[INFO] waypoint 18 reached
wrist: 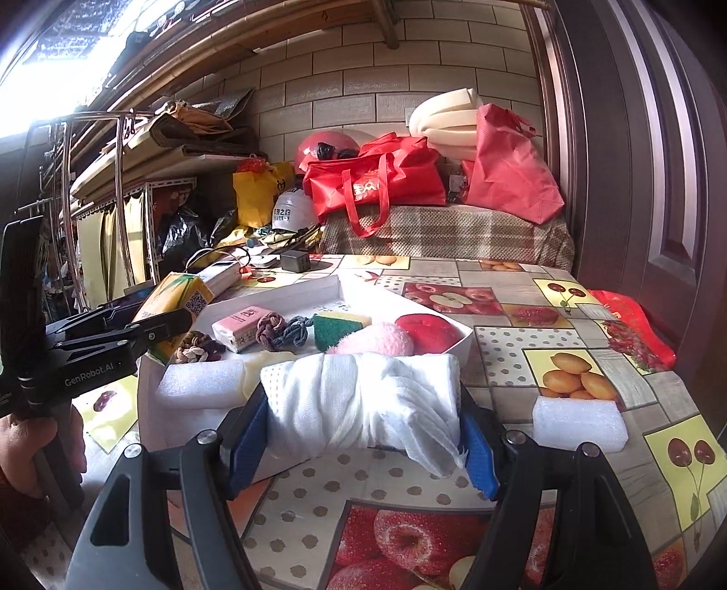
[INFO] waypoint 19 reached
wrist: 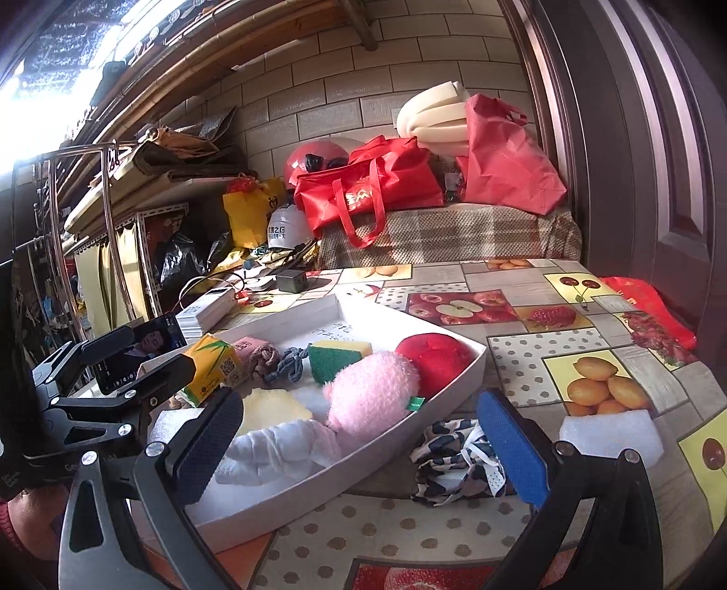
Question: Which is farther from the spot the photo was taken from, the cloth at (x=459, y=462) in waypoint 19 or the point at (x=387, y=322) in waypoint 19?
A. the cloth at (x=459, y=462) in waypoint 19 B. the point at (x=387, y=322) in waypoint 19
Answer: B

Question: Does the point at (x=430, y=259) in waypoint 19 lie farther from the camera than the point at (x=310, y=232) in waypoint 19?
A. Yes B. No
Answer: B

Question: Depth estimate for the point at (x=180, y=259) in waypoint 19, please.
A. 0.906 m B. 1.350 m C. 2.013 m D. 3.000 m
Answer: A

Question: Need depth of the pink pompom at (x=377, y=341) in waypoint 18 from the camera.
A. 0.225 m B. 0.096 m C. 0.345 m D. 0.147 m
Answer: A

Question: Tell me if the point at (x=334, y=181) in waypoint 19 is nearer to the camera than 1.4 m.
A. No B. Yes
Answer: B

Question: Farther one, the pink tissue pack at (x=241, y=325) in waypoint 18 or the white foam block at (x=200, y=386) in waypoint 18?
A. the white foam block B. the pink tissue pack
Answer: B

